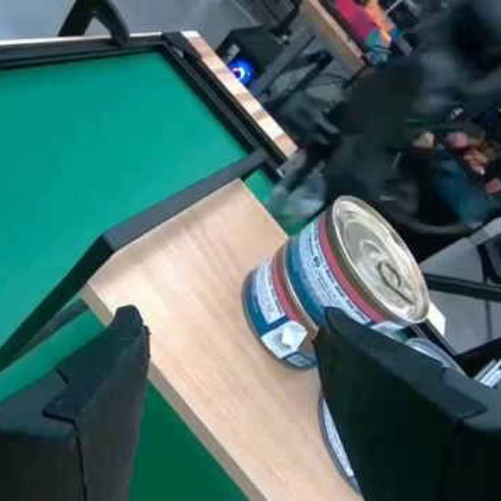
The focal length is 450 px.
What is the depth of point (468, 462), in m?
0.055
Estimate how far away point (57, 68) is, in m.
0.583
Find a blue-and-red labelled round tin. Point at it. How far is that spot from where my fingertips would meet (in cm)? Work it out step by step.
Where the fingertips would meet: at (231, 334), depth ≈ 11.0 cm
Blue-and-red labelled round tin: at (344, 266), depth ≈ 24.4 cm
Forward = object depth - fingertip depth = 24.4 - 11.0 = 13.4 cm
Right of the fingertips ≈ 7.4 cm
Down from the fingertips ≈ -1.3 cm
Total distance = √(forward² + right² + down²) = √(13.4² + 7.4² + (-1.3)²) = 15.4 cm
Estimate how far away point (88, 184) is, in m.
0.506
